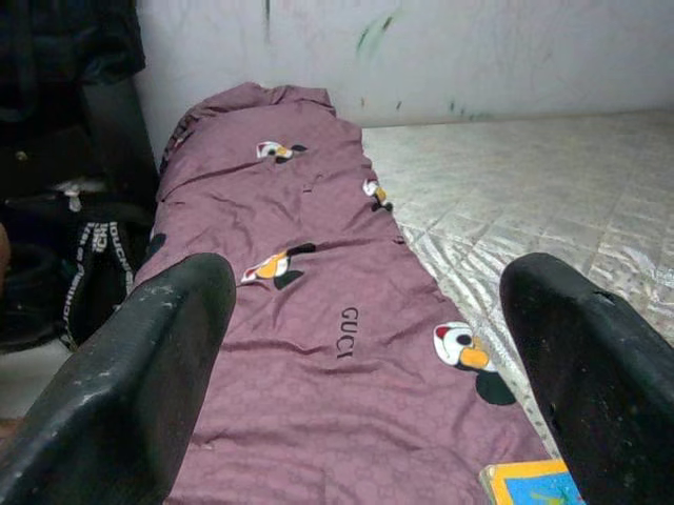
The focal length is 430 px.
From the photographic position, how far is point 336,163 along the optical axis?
1023 millimetres

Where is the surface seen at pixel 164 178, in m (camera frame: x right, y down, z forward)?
(-0.424, -0.178, 1.034)

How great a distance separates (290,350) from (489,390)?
0.243m

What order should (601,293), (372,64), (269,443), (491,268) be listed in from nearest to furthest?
1. (601,293)
2. (269,443)
3. (491,268)
4. (372,64)

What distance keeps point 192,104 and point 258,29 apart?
0.286 metres

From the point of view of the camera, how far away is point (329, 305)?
1.980ft

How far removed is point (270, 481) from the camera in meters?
0.404

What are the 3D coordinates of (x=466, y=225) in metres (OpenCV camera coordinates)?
(0.248, -0.051, 0.842)

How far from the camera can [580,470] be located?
0.072 meters

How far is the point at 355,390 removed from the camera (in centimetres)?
49.0

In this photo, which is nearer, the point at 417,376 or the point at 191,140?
the point at 417,376

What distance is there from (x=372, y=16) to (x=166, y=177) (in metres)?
0.737

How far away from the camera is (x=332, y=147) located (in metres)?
1.098

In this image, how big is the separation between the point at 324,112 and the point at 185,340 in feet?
3.957

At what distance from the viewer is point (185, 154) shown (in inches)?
41.01

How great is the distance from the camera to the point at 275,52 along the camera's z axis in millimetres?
1219

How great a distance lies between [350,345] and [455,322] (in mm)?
156

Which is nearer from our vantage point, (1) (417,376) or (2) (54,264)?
(1) (417,376)

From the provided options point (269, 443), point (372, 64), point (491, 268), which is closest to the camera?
point (269, 443)

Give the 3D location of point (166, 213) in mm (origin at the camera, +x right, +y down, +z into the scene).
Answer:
(-353, -79, 872)

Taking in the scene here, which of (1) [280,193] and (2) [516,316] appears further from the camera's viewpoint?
(1) [280,193]

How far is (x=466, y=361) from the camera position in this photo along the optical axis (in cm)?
52.8

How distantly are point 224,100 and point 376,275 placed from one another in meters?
0.799
